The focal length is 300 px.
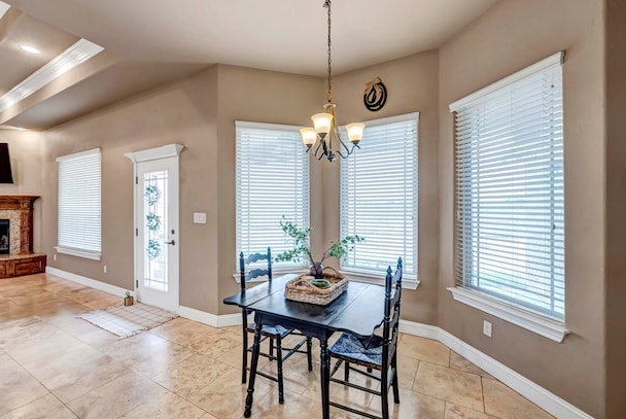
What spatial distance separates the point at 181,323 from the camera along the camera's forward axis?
3.58 meters

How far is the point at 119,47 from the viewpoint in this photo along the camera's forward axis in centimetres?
310

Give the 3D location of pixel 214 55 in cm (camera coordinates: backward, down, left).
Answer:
(-326, -170, 108)

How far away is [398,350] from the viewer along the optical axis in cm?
296

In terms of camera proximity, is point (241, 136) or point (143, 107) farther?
point (143, 107)

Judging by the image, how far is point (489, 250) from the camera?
8.66ft

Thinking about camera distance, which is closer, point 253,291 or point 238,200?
point 253,291

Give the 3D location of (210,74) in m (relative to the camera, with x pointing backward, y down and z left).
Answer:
(-3.55, -1.62, 1.23)

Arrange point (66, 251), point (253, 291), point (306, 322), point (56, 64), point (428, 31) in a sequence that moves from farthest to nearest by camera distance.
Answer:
point (66, 251), point (56, 64), point (428, 31), point (253, 291), point (306, 322)

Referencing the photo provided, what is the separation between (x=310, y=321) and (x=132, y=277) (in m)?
3.85

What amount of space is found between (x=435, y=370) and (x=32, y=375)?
3.41 m

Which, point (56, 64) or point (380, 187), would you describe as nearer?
point (380, 187)

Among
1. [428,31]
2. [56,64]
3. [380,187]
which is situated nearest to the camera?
[428,31]

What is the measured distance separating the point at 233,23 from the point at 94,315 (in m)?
3.88

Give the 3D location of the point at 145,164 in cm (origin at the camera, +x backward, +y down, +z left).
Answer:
(-422, -65, 240)

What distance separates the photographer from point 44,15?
2.61 m

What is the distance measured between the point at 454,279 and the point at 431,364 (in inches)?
32.5

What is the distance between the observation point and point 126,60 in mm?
3332

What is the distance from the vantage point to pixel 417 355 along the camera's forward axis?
2.85 metres

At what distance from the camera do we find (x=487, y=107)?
8.69 ft

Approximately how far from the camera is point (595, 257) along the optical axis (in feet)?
6.12

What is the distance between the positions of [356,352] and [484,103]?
2358 millimetres

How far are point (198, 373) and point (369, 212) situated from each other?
236 centimetres
